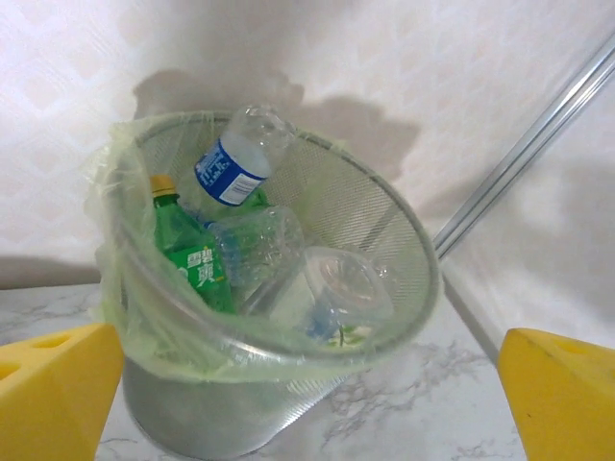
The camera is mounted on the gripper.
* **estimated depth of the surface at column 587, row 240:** 0.59 m.
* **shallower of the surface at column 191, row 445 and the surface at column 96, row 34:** The surface at column 96, row 34.
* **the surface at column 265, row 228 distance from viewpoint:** 0.34 m.
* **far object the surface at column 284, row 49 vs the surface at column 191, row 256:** The surface at column 284, row 49.
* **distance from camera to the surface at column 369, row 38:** 0.38 m.
